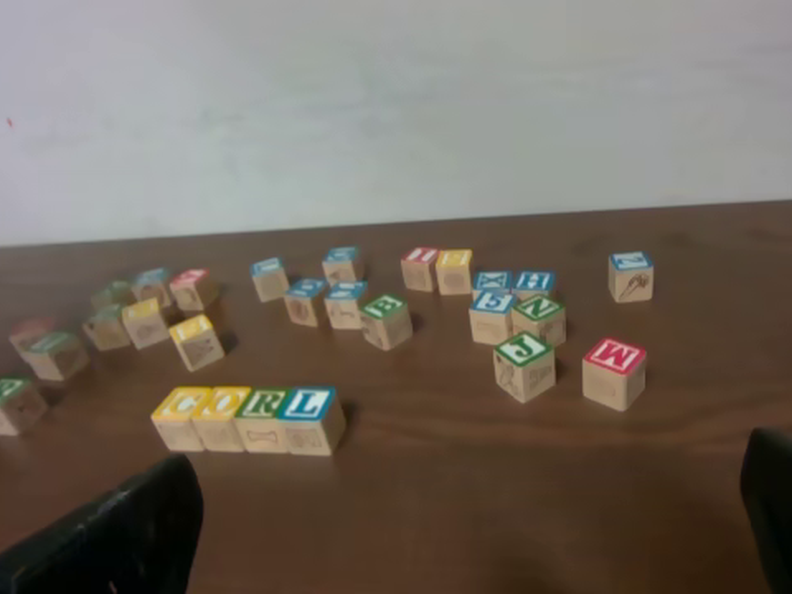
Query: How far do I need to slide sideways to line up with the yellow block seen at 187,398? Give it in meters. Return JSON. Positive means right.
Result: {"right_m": -0.181}
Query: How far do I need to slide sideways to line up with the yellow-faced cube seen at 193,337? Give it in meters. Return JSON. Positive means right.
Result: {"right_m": -0.211}
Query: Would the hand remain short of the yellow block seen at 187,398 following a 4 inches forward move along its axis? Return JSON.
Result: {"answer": true}
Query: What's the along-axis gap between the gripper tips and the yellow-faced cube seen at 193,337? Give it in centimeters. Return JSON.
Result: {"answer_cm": 30.1}
